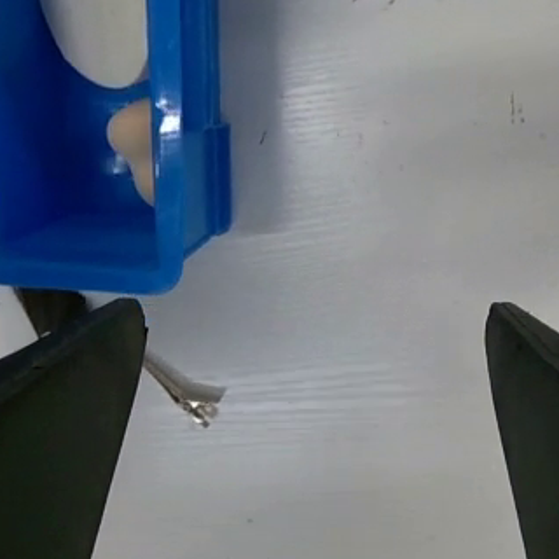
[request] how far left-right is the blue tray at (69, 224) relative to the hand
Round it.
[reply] Left by 12 cm
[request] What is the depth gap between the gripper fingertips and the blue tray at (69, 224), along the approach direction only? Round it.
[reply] 13 cm
